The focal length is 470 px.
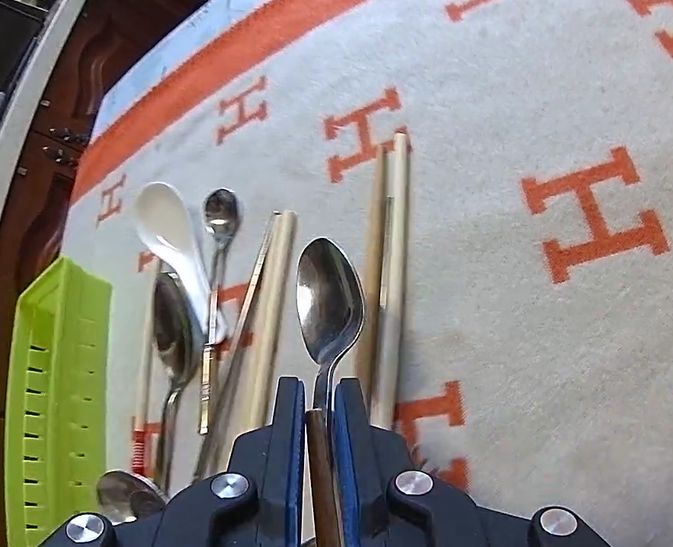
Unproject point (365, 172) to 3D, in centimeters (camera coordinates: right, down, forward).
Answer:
(1.4, -4.9, 22.4)

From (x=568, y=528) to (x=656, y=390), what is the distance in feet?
0.297

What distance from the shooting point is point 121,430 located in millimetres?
285

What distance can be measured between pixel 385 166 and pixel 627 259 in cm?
11.9

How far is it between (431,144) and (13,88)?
2.469 ft

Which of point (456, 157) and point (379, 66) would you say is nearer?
point (456, 157)

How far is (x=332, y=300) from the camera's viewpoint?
0.143m

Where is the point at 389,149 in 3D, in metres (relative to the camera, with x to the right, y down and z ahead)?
(0.026, -0.060, 0.219)

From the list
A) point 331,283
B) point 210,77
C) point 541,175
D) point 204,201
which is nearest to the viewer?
point 331,283

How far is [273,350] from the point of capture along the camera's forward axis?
225 millimetres

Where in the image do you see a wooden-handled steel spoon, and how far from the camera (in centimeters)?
(330, 300), 14.4 centimeters

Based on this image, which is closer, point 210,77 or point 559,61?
point 559,61

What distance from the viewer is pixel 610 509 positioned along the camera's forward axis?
0.392 feet

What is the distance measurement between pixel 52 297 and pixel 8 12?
72.3cm

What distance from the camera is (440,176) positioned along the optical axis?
198mm

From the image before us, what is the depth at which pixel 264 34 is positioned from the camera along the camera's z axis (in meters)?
0.325

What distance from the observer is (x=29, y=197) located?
0.546 m

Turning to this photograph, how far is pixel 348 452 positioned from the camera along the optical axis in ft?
0.298
